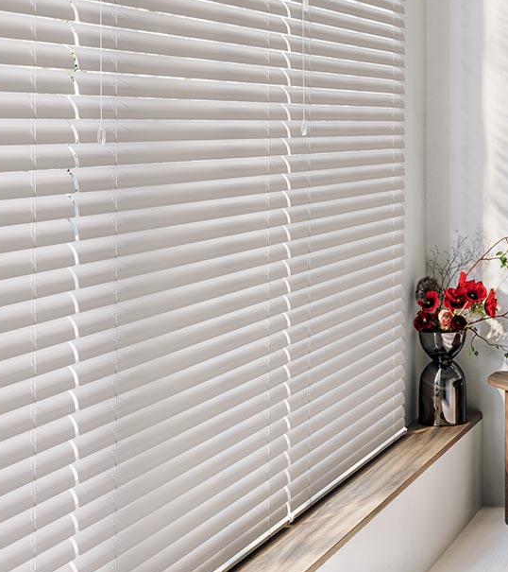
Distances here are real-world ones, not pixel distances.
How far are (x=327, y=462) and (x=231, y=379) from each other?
2.37ft

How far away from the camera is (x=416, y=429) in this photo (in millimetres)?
3546

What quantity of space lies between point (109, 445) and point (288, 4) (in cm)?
117

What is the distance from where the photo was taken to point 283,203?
245 centimetres

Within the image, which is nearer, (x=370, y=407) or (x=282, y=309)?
(x=282, y=309)

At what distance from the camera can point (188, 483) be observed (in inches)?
80.3

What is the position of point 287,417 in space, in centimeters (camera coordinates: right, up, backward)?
(8, -31, -250)

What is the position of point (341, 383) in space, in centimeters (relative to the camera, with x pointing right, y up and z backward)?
(23, -26, -286)

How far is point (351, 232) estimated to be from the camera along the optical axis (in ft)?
9.59

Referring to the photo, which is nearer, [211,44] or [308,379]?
[211,44]

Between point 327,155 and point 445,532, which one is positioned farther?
point 445,532

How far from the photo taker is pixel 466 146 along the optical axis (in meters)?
3.77

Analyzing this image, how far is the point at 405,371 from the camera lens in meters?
3.57

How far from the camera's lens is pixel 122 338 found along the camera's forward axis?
71.0 inches

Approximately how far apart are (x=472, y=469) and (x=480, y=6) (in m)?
1.61

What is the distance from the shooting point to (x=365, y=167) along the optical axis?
305 cm

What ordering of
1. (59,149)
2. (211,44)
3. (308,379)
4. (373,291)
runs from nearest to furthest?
(59,149), (211,44), (308,379), (373,291)

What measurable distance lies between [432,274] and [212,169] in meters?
1.84

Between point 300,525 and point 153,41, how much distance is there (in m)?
1.26

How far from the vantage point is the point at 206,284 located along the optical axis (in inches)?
82.4

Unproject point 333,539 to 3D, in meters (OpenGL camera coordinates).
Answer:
(0.19, -0.59, -2.49)

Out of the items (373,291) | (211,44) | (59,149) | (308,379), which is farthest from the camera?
(373,291)

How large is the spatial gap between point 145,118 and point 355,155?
119cm
